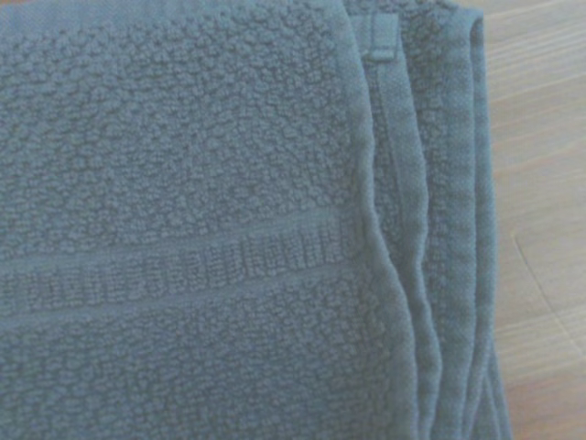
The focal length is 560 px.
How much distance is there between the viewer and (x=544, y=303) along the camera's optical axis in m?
0.180

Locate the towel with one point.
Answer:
(182, 220)

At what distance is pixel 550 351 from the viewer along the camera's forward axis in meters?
0.177

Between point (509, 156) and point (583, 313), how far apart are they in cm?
5.5

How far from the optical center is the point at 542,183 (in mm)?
187

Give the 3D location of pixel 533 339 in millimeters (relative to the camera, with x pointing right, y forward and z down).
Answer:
(76, 178, 37)

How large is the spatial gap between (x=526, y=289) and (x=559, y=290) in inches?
0.41

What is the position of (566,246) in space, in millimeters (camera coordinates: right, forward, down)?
(88, 182, 7)

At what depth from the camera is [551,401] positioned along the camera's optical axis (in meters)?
0.174

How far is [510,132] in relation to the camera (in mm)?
191

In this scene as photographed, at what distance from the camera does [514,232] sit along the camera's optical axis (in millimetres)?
185

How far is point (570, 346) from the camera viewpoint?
177 mm

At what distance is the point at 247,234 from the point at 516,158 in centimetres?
9.3

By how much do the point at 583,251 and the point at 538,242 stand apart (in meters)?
0.014

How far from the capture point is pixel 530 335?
17.8 cm
